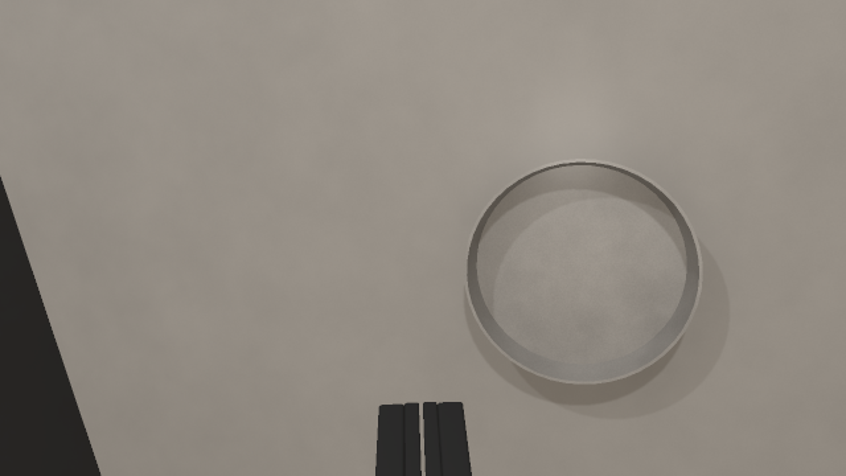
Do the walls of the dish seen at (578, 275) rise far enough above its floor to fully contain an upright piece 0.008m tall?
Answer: Yes
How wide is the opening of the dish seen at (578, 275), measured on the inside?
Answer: About 0.111m
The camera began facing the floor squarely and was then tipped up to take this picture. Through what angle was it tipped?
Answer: About 17 deg
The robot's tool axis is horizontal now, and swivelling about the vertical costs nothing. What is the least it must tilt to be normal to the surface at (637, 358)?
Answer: About 11 deg
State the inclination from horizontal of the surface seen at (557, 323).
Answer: About 0 deg
